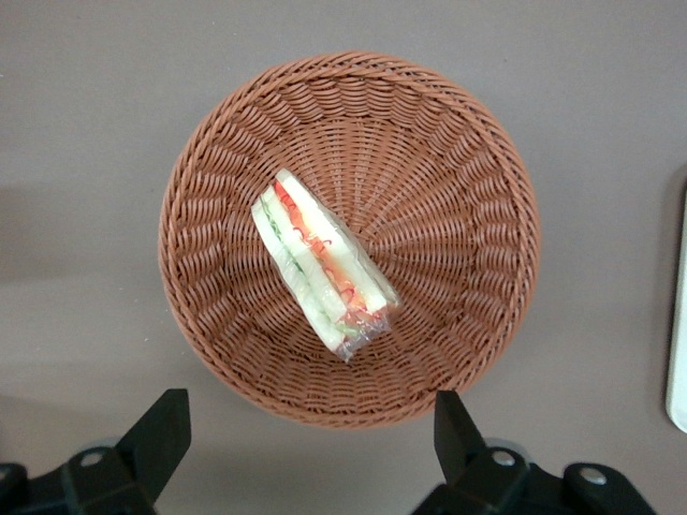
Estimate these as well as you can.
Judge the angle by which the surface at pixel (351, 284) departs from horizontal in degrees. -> About 41 deg.
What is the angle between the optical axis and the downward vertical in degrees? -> About 10 deg.
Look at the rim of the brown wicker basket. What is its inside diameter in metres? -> About 0.27 meters.
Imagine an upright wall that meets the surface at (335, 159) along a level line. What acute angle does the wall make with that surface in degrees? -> About 87 deg.
